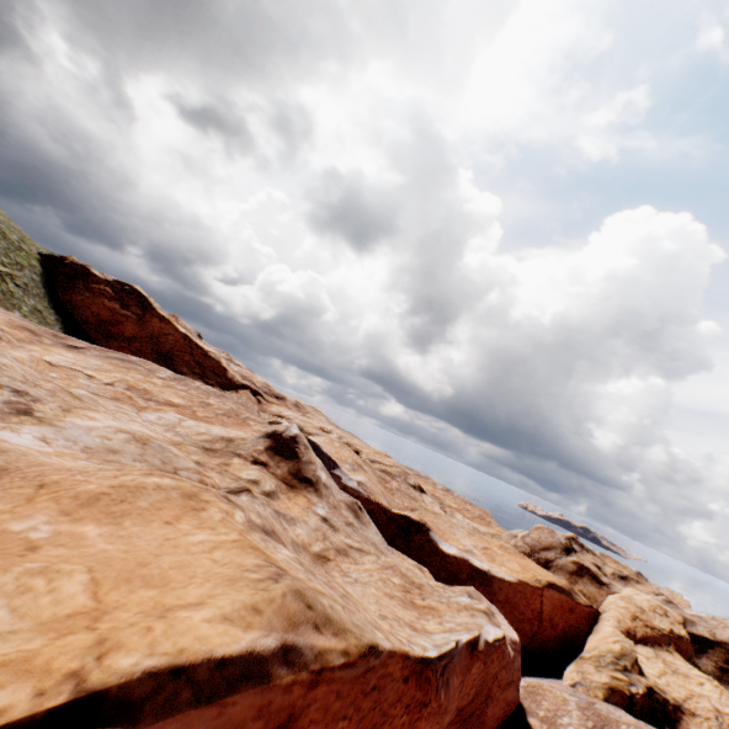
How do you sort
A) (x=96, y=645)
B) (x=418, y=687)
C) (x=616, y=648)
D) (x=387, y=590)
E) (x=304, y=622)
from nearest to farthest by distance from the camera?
1. (x=96, y=645)
2. (x=304, y=622)
3. (x=418, y=687)
4. (x=387, y=590)
5. (x=616, y=648)

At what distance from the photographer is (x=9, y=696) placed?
13.4 ft

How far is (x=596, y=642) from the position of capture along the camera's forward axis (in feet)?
85.1

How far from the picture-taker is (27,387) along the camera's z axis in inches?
581

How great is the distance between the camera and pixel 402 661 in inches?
294

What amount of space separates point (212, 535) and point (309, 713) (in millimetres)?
3881

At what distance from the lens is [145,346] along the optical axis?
145ft

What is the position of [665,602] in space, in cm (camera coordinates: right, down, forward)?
(2964, 2355, 3738)

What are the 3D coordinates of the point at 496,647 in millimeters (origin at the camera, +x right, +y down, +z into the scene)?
(4406, 9422, 12747)

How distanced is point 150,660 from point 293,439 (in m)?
19.3

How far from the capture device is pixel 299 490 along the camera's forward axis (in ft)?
69.9

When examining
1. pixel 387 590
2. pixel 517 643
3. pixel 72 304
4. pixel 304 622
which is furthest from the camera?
pixel 72 304

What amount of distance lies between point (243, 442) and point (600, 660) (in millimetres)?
26287

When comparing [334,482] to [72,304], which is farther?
[72,304]

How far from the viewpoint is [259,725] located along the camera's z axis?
17.0ft

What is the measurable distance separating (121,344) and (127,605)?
44.9 m

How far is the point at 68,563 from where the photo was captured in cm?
629

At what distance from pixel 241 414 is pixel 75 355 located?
1218 centimetres

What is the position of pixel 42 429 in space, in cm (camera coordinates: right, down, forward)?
(-971, 200, 1216)

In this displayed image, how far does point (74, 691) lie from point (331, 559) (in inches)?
496

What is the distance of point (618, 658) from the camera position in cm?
2409

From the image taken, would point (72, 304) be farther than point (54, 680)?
Yes

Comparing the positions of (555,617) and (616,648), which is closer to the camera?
(616,648)
